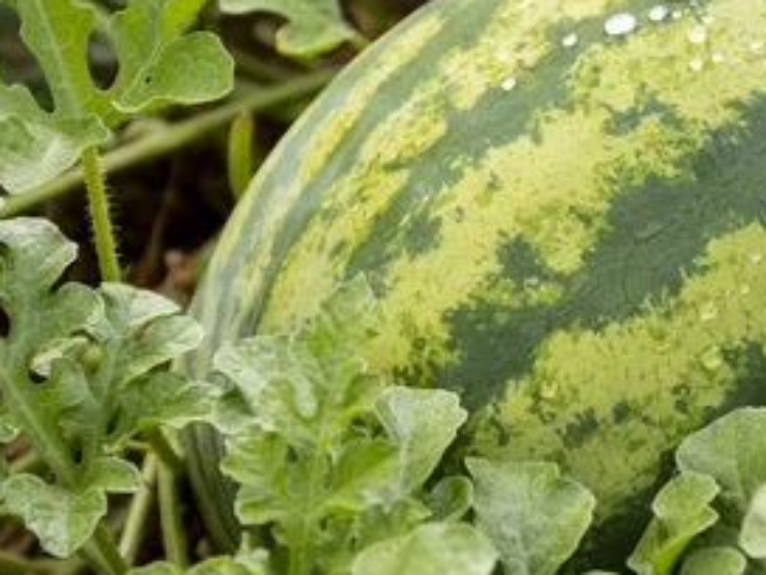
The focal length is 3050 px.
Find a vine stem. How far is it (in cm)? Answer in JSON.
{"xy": [178, 136], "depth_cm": 97.0}
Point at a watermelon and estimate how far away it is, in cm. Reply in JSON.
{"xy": [682, 207], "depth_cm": 75.4}
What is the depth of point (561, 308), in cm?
74.9
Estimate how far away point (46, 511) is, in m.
0.747
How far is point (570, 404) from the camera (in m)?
0.747
